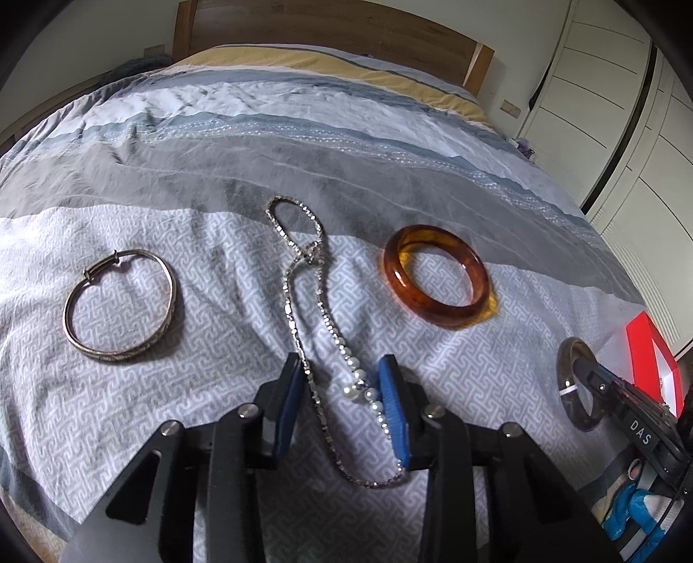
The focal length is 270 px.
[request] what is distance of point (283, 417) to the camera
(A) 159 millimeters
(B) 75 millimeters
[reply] B
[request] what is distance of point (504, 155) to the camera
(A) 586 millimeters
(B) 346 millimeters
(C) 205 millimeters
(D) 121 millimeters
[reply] A
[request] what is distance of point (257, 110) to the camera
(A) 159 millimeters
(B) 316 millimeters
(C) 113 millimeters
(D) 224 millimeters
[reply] B
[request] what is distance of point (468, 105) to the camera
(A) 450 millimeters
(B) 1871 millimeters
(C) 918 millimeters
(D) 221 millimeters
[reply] C
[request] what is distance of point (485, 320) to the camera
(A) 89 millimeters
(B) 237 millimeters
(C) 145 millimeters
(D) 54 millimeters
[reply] C
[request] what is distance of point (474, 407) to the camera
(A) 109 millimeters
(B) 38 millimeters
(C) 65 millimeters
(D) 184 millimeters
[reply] A
